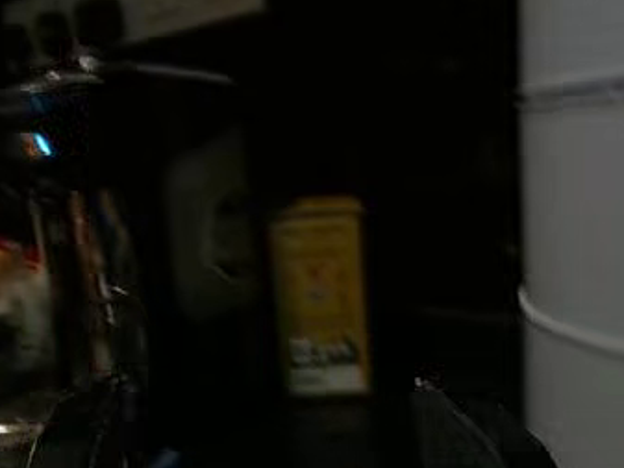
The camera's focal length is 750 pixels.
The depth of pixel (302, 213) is 21.5 in.
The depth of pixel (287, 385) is 21.9 in.
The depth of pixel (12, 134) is 17.0 in.
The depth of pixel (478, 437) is 3.5 in.
